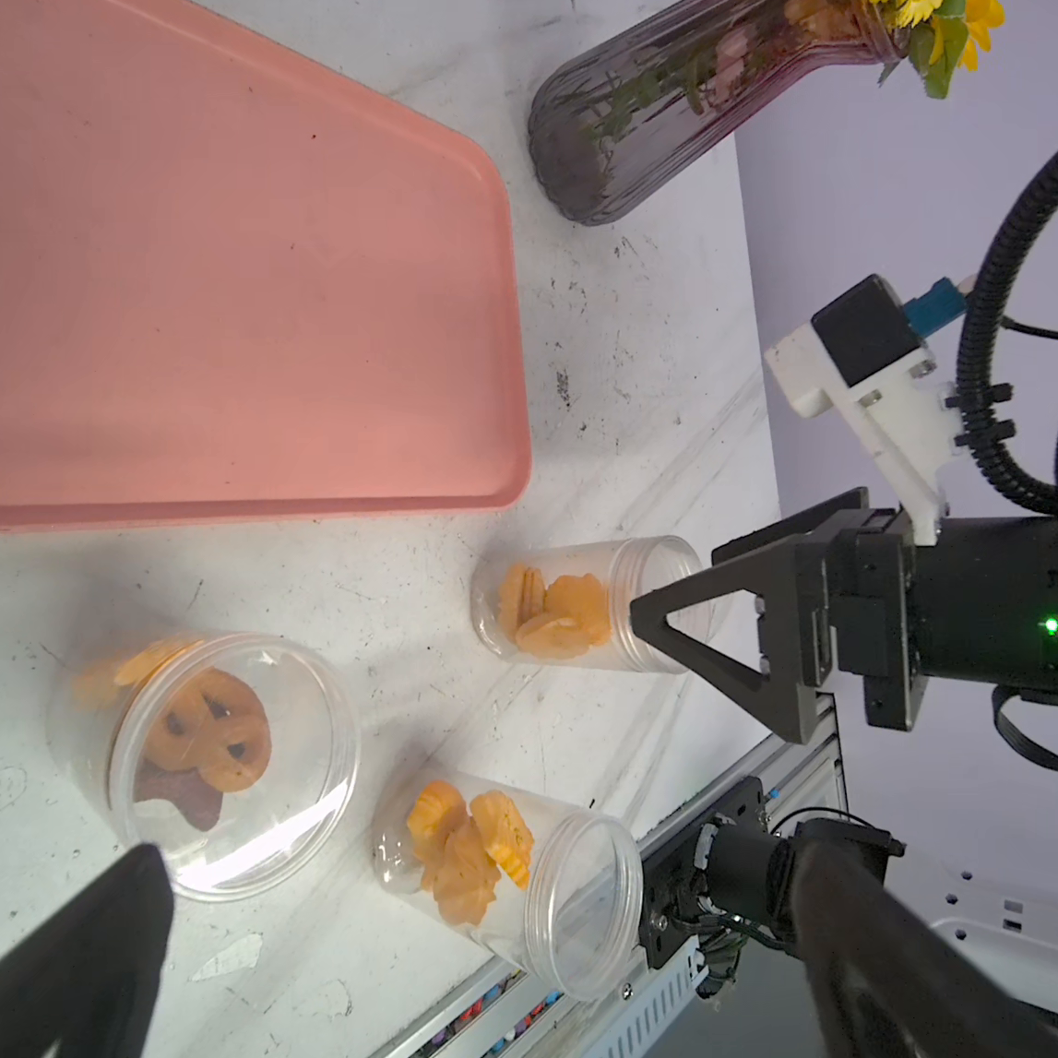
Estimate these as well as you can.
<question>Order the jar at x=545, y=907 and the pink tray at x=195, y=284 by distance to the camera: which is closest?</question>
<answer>The jar</answer>
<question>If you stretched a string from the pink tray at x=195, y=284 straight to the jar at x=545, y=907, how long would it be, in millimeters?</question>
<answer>290 millimeters</answer>
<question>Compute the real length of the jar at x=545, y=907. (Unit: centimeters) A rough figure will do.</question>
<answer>14 centimeters</answer>
